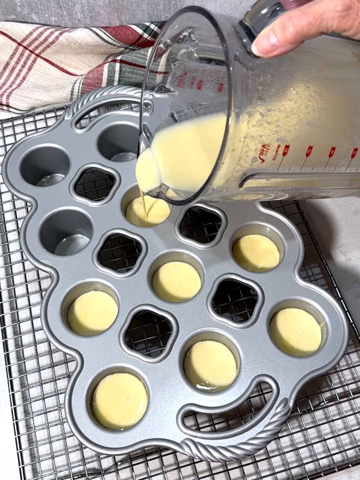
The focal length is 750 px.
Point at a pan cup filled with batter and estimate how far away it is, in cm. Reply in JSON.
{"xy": [119, 400], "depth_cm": 65.0}
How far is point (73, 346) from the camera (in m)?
0.65
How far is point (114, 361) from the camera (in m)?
0.65
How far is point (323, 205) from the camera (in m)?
0.81
